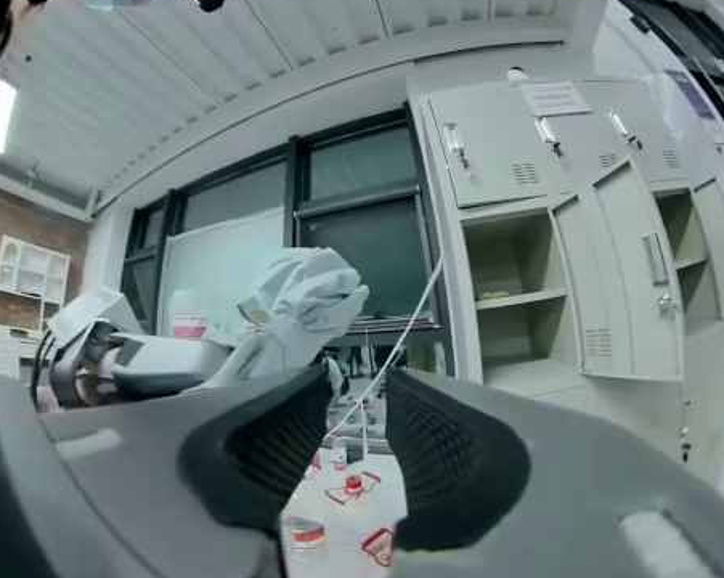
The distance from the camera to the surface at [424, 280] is 135 cm.
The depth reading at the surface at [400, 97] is 135 cm.
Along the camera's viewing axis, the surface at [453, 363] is 113 cm out.
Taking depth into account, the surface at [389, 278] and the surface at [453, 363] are 59 cm apart.
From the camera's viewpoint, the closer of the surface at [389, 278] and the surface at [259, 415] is the surface at [259, 415].
